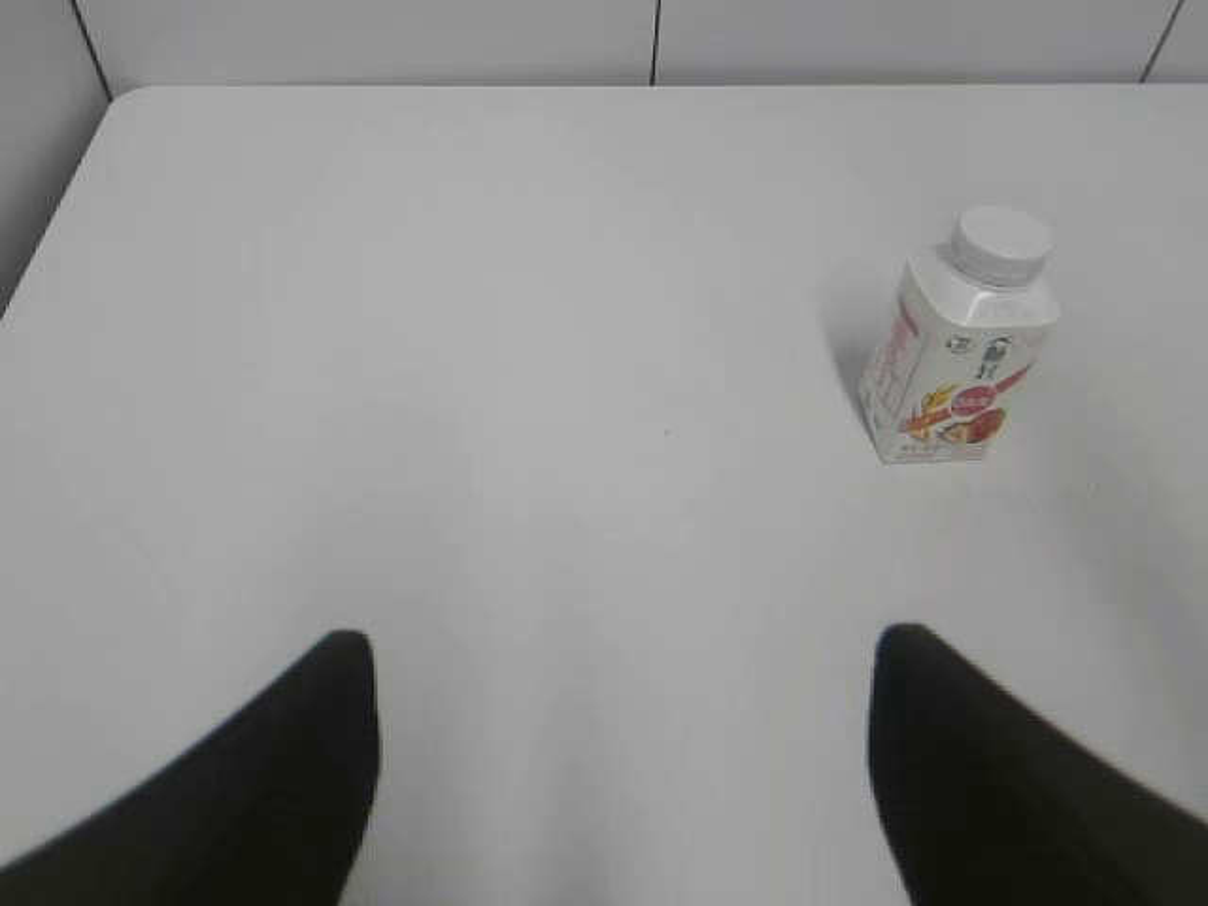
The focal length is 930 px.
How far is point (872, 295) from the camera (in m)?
0.54
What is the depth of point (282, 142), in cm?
63.2
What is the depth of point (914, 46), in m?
0.69
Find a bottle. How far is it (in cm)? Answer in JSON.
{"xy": [952, 367], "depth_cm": 41.0}
